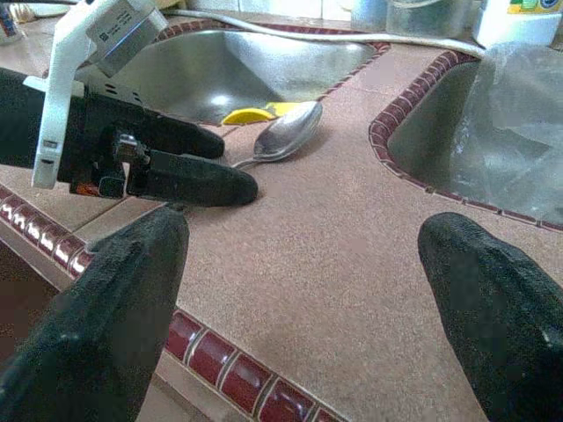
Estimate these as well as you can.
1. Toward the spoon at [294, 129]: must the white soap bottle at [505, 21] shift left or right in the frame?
Left.
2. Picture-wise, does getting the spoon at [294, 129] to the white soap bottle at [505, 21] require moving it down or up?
Up.
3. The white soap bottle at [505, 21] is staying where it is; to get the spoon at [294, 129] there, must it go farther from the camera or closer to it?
Farther.
